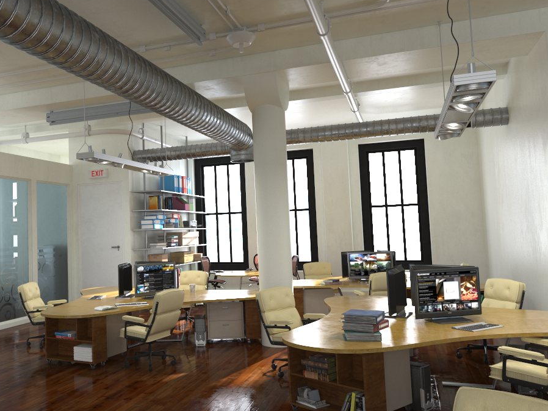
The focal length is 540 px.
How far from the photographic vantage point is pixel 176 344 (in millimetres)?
8514

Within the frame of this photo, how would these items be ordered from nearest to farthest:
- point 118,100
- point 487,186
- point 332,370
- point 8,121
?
point 332,370 < point 118,100 < point 8,121 < point 487,186

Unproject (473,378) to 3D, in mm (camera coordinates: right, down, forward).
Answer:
(2213, 1966, 6686)

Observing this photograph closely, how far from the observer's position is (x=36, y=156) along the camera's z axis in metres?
15.5

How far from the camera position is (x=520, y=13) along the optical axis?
296 inches

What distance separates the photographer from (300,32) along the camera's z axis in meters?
7.50

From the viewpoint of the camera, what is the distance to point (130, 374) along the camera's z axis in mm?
6678

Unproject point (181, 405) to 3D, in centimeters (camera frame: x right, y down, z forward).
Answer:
(-94, 205, 549)

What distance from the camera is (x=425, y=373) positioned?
18.1ft

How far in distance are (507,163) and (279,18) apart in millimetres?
5653

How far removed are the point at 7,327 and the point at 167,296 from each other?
16.7 feet

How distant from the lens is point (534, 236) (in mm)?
8824

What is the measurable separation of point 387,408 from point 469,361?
9.02ft

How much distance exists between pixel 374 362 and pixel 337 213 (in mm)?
9766

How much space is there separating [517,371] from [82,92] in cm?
734

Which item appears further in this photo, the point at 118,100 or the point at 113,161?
the point at 118,100

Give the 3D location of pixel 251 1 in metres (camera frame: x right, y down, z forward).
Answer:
(-0.27, -2.39, 6.35)

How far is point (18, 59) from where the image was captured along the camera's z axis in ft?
24.6

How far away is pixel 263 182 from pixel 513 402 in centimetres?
616

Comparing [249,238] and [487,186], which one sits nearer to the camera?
[487,186]

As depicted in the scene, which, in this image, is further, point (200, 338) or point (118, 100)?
point (118, 100)

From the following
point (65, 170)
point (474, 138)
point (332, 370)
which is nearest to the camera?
point (332, 370)

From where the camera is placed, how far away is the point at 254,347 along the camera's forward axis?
828 centimetres
